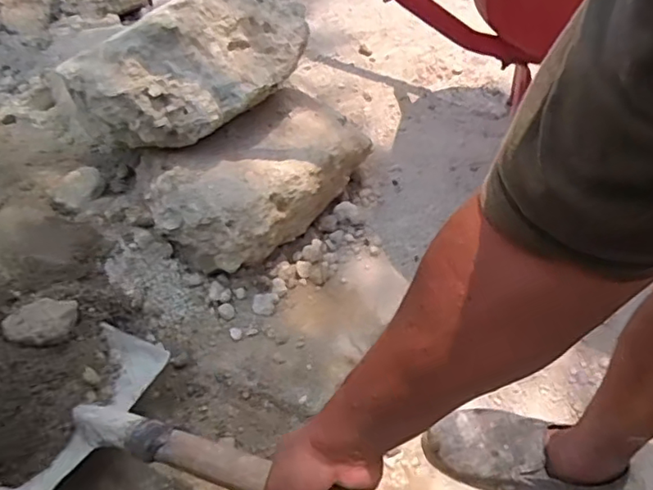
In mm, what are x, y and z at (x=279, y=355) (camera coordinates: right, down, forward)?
(-70, 166, 870)

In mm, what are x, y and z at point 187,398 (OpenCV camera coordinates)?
(-192, 212, 805)

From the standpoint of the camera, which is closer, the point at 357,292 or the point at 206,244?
the point at 206,244

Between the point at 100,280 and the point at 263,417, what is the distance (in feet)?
0.980

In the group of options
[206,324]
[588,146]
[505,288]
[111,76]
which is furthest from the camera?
[206,324]

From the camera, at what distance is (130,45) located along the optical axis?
78.8cm

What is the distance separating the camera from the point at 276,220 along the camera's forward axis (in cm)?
88.4

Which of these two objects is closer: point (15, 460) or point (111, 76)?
point (15, 460)

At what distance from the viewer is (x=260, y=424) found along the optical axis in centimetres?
79.6

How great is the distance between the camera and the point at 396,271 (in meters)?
0.996

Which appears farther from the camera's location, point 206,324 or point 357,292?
point 357,292

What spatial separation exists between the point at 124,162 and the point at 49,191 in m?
0.154

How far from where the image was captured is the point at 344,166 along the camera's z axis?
998 millimetres

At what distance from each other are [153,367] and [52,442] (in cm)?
13.8

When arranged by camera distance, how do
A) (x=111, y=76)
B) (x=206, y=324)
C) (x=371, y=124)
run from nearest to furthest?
(x=111, y=76), (x=206, y=324), (x=371, y=124)

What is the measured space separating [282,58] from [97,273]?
42.7 cm

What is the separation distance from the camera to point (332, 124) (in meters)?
0.996

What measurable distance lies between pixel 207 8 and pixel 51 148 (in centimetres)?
35.6

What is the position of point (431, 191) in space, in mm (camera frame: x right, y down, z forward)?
(206, -105, 1120)

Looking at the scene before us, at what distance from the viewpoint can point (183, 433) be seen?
602mm

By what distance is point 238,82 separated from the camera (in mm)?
852

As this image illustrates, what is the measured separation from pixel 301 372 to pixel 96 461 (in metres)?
0.292

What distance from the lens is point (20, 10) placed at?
143.7cm
